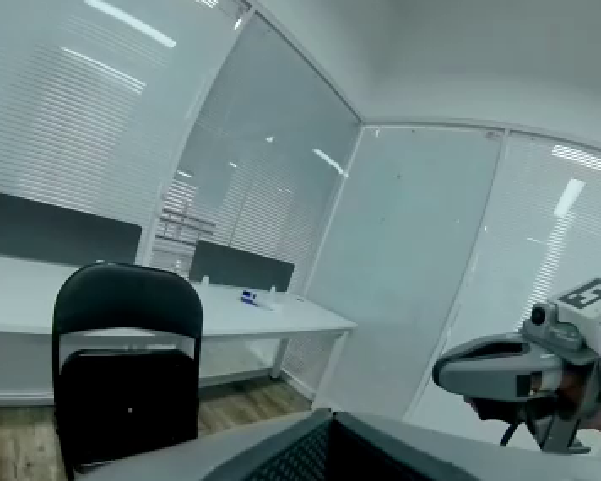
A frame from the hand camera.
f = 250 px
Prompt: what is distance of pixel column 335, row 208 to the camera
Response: Around 210 centimeters

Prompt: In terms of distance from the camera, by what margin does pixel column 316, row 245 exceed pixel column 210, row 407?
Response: Around 73 centimeters

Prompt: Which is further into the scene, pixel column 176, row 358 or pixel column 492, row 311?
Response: Pixel column 492, row 311

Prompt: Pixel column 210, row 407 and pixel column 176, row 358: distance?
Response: Around 97 centimeters

